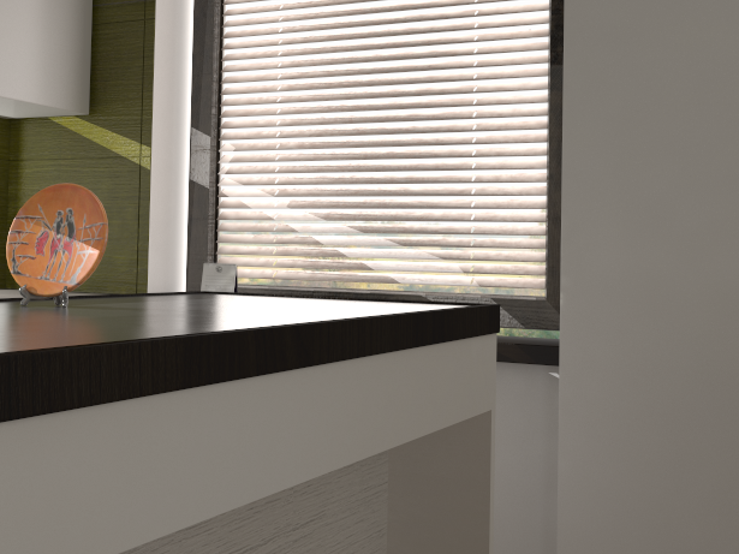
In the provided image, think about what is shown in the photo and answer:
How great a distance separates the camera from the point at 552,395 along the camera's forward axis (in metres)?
2.64

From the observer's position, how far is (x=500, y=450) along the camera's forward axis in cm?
270

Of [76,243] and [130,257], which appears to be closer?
[76,243]

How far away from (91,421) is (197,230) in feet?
7.62

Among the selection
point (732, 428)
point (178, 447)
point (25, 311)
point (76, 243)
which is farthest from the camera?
point (732, 428)

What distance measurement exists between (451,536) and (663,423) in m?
0.64

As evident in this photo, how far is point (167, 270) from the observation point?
3217 mm

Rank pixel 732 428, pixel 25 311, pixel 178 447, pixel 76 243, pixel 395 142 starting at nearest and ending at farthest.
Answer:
pixel 178 447 < pixel 25 311 < pixel 76 243 < pixel 732 428 < pixel 395 142

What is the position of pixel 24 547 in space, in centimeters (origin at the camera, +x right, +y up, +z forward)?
(-28, -22, 87)

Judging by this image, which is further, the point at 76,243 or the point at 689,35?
the point at 689,35

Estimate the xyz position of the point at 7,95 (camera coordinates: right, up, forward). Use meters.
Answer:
(-1.00, 0.50, 2.86)

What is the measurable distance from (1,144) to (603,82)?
6.25 feet

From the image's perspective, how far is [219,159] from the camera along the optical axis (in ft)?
10.7

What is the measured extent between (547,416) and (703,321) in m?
0.46

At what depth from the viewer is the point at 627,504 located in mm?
2463

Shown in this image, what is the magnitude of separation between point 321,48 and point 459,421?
158cm

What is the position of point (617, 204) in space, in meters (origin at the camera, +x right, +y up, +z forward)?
(0.56, 0.17, 2.46)

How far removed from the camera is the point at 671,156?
2.41 m

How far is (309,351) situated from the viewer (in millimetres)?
1323

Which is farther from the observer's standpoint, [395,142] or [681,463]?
[395,142]

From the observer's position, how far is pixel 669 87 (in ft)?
7.91

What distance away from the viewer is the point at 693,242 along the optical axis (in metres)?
2.40

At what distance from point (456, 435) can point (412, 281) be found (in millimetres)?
977
